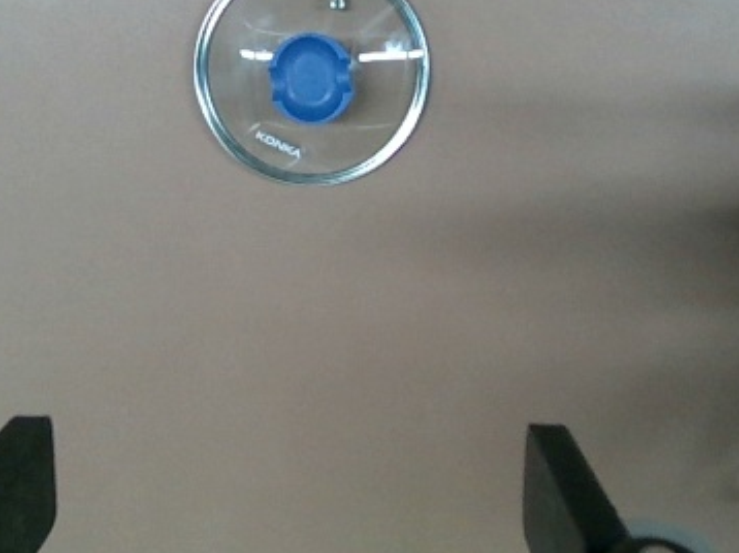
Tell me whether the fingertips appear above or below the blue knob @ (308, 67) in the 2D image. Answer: Below.
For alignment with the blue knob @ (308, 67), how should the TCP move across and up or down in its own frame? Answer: Left 0.5in / up 3.8in.
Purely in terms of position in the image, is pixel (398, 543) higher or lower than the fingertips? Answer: Lower.
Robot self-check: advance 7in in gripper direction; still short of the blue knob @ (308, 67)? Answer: Yes.
